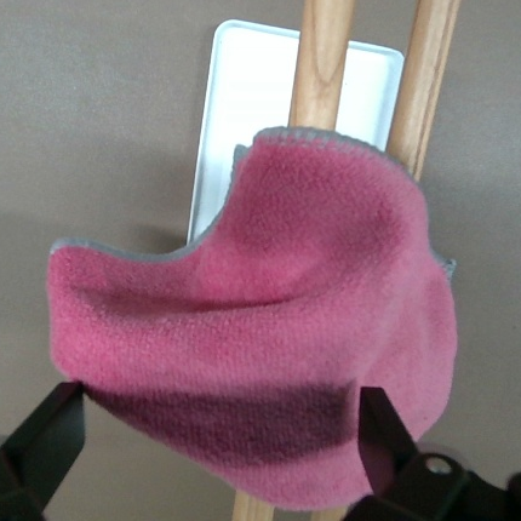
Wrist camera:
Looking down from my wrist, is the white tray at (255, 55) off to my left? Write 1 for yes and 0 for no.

0

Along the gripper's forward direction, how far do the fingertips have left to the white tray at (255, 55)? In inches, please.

4 in

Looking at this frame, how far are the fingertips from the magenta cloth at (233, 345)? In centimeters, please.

4 cm

